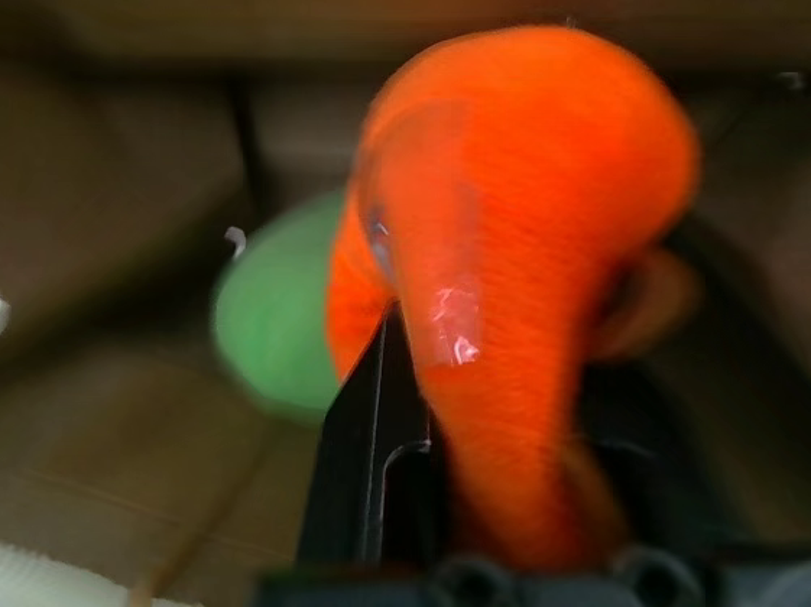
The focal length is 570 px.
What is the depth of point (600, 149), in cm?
6.7
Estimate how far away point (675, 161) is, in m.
0.076
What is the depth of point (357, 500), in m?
0.057
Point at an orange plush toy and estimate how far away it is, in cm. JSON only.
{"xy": [529, 158], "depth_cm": 6.3}
